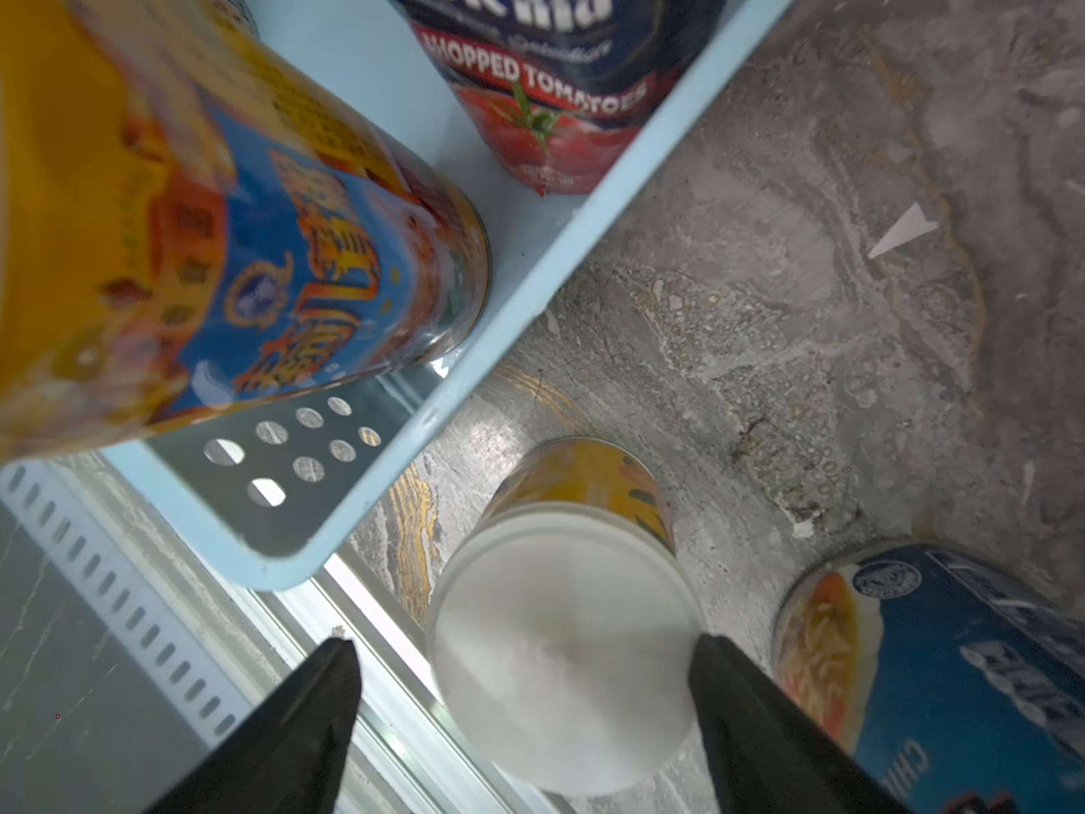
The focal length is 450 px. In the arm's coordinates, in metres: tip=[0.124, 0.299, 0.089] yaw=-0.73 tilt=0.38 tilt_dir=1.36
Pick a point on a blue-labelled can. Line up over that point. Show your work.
Blue-labelled can: at (992, 710)
Where the gripper would land: (537, 643)
Error right in the picture ≈ 0.094 m
Error up in the picture ≈ -0.009 m
Picture right, in the arm's axes = (cos(yaw), sin(yaw)) = (cos(-0.73), sin(-0.73)) = (0.745, -0.667)
Picture up, in the arm's axes = (-sin(yaw), cos(yaw)) = (0.667, 0.745)
Move = error right × picture right + error up × picture up = 0.094 × (0.745, -0.667) + (-0.009) × (0.667, 0.745) = (0.064, -0.069) m
Goal = tip + move = (0.124, 0.299) + (0.064, -0.069) = (0.188, 0.230) m
Length of the move = √(0.064² + (-0.069)²) = 0.094 m
Lined up to begin with (within 0.02 m)? 0.094 ≥ 0.02, so no
